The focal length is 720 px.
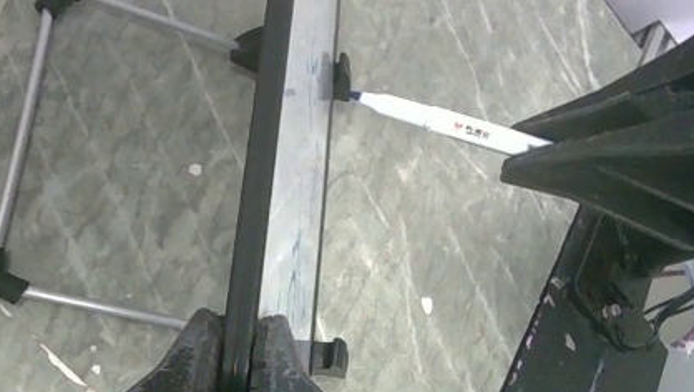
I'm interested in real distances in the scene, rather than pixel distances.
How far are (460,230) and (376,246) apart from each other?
0.077m

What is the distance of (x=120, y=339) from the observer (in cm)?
29.8

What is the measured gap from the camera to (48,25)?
1.072 feet

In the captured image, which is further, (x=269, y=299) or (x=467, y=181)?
(x=467, y=181)

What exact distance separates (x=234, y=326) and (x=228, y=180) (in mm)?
246

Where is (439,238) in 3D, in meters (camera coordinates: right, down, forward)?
(0.056, 0.027, 0.450)

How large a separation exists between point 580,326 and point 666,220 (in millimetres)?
239

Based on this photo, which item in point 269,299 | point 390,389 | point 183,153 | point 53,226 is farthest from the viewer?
point 390,389

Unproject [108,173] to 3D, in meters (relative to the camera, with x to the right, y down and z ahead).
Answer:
(-0.110, -0.010, 0.321)

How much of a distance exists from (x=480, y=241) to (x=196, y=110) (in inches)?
8.21

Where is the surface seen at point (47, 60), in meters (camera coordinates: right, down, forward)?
(-0.138, -0.062, 0.322)

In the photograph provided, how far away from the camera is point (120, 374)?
29.3cm

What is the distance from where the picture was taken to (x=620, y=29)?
71.2 cm

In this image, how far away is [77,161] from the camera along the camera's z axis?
1.030 feet

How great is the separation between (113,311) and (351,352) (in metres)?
0.133

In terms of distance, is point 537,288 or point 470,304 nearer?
point 470,304

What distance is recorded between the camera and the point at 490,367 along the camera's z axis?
43.9cm

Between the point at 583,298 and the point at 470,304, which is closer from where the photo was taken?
the point at 470,304

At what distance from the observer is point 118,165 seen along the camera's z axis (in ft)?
1.070

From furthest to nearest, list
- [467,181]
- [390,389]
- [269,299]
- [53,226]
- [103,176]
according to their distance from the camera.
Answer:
[467,181] → [390,389] → [103,176] → [53,226] → [269,299]

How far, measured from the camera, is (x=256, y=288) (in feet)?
0.417

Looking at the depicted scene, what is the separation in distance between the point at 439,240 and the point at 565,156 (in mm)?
175

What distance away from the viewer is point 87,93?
329 mm
